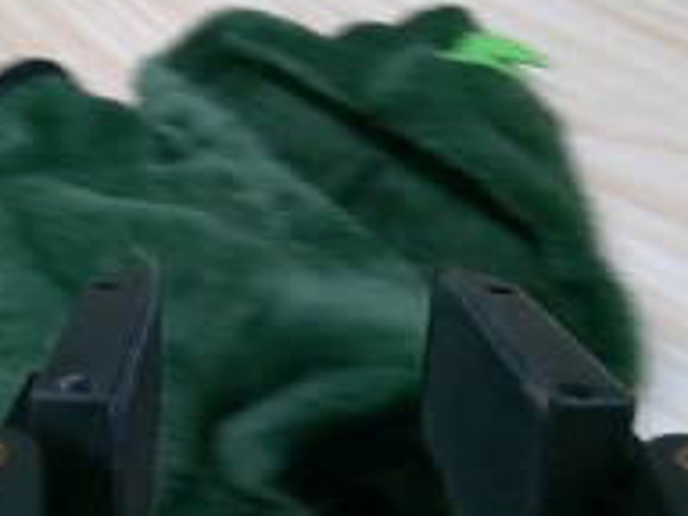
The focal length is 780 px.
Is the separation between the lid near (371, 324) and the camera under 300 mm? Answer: No lid in view, so I can't say.
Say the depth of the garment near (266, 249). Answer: 155 mm
